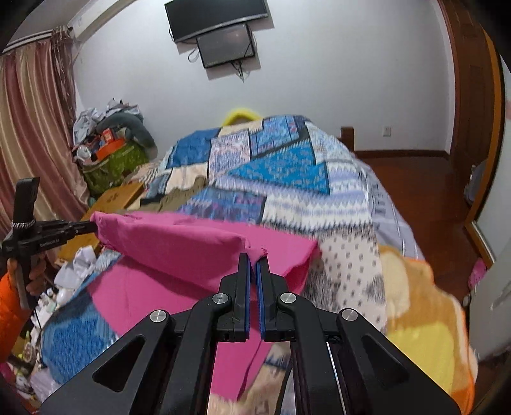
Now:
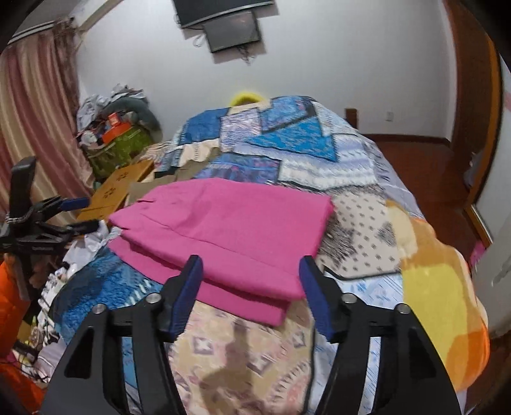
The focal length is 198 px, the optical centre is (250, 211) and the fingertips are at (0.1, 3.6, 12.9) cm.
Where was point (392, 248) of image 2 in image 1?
[380, 307]
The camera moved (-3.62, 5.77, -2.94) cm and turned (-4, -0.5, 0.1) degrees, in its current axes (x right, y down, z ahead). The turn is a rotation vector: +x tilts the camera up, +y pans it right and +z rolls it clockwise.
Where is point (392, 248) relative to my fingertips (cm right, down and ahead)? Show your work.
Same point in image 1: (380, 307)
Lens distortion: too large to triangulate
Depth ≈ 23.6 cm
Right of the camera ≈ 21.5 cm
Down from the camera ≈ 5.6 cm
Offset = (right, down, depth) - fingertips = (21.5, 5.6, 23.6) - (0.1, 3.6, 12.9) = (21.4, 2.0, 10.7) cm
Between the fingers? no
